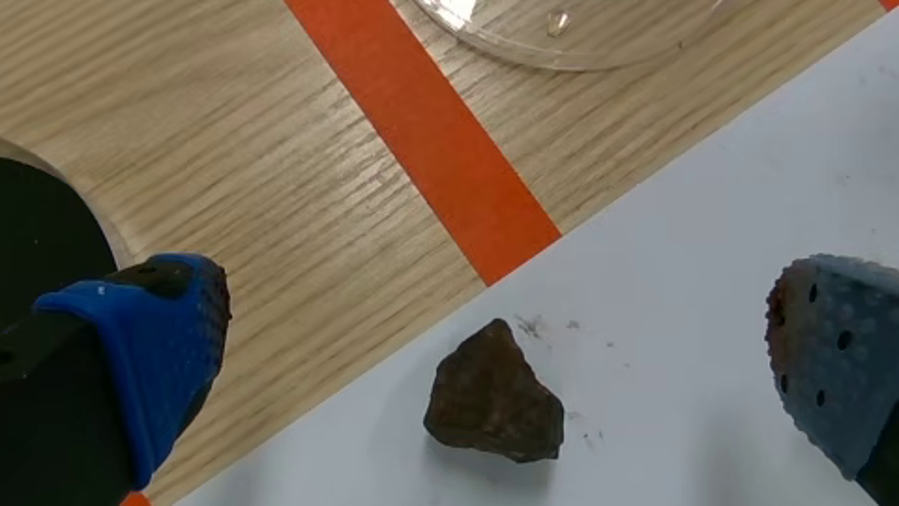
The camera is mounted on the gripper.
The width of the dark rock located at 495,396 is 2.4 centimeters.
The dark rock located at 495,396 lies at roughly 13.4 centimeters from the camera.
